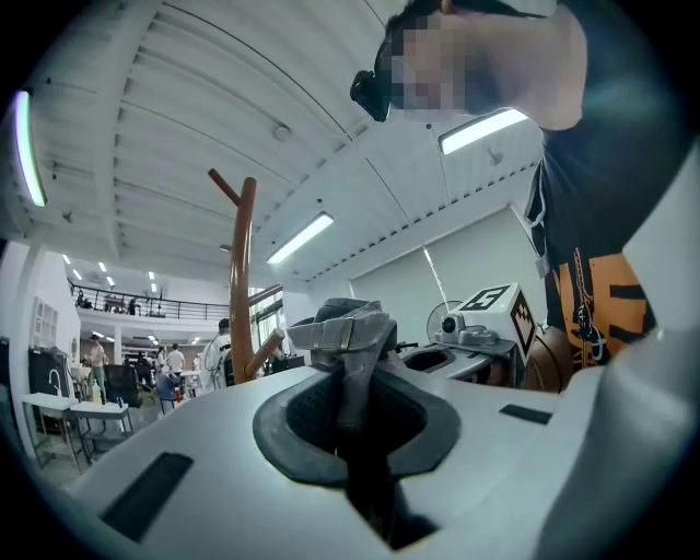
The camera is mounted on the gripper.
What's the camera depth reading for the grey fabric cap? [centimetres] 10cm
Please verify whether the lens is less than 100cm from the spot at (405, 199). no
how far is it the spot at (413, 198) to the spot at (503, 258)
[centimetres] 185cm
